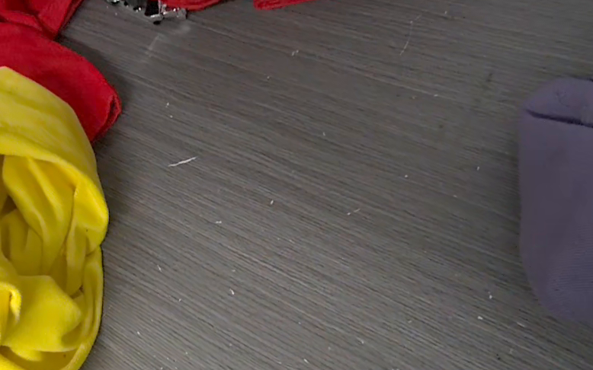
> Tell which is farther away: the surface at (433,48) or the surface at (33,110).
The surface at (433,48).
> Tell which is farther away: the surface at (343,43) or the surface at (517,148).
The surface at (343,43).
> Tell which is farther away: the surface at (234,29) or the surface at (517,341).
The surface at (234,29).
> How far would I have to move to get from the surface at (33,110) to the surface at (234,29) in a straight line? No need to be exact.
19 centimetres.
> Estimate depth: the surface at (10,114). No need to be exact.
35 centimetres.
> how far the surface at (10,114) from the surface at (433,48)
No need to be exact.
32 centimetres.
